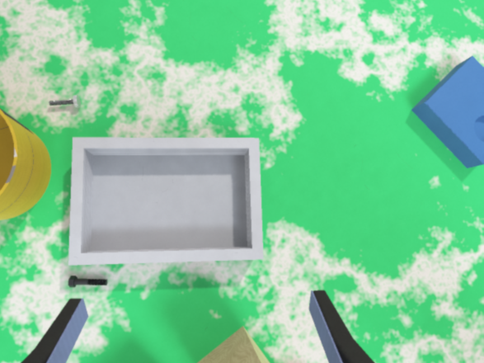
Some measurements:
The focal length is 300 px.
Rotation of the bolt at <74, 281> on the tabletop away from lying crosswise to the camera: 1 degree
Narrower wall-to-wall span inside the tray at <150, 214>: 2.9 in
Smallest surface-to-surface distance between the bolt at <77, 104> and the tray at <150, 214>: 1.3 in
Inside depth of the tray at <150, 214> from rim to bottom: 0.8 in
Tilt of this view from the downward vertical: 12 degrees
